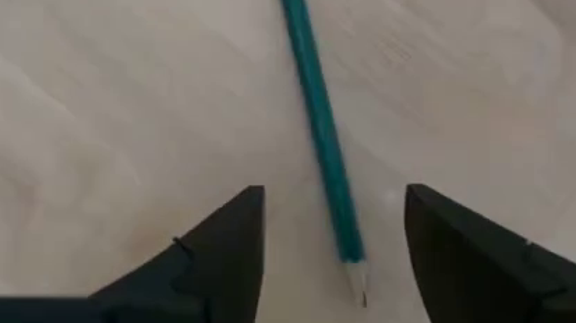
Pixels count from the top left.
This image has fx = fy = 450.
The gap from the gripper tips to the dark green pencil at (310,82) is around 4.4 cm.
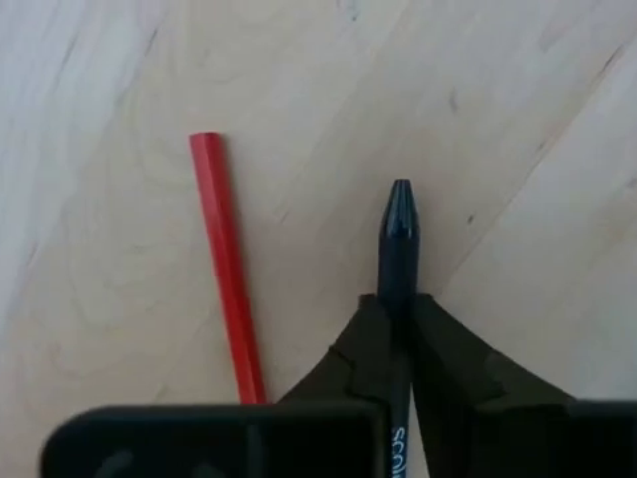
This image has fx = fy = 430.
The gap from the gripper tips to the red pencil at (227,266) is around 4.5 cm.
